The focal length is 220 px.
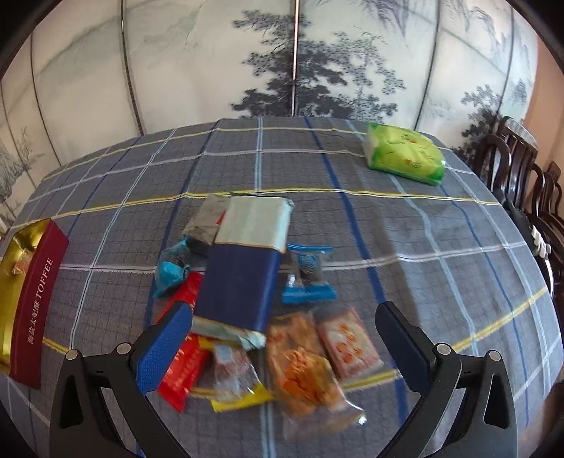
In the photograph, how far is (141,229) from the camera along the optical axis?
22.4cm

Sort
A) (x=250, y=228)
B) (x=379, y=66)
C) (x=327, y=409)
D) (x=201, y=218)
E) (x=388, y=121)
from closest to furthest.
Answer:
1. (x=327, y=409)
2. (x=250, y=228)
3. (x=201, y=218)
4. (x=379, y=66)
5. (x=388, y=121)

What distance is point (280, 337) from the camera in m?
0.141

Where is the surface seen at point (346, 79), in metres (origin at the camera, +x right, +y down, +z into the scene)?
(0.190, -0.473, 0.500)

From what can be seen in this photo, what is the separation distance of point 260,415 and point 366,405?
0.259ft

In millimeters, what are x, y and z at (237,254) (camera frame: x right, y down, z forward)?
(-34, 12, 156)

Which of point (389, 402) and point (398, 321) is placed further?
point (389, 402)

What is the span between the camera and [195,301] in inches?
5.76

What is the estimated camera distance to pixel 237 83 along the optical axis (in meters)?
0.485

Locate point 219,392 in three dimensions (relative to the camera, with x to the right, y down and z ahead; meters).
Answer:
(-0.041, 0.100, 0.110)

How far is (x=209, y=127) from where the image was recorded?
1.371ft

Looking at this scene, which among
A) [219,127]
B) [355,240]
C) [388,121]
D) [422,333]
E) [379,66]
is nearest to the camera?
[422,333]

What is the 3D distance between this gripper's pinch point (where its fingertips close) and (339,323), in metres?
0.047

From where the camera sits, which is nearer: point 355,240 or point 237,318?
point 237,318

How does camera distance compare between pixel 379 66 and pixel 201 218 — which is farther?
pixel 379 66

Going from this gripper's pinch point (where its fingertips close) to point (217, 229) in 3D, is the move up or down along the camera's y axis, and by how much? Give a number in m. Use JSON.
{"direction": "up", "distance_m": 0.045}

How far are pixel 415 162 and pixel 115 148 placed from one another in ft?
2.180

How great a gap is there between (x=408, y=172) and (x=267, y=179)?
0.223 m

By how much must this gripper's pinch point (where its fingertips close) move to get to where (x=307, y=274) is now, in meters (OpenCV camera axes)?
(0.018, -0.007, 0.044)

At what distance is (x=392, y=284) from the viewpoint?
0.603 ft

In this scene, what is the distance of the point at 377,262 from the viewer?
0.660ft

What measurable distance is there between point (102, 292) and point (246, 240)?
17.7 cm

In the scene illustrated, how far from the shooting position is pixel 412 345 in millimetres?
65

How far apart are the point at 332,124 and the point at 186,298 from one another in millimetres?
453

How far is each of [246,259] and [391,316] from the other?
103mm

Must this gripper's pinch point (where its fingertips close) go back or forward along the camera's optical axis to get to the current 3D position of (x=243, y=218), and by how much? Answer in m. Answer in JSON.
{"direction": "forward", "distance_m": 0.042}

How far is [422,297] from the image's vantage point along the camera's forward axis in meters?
0.173
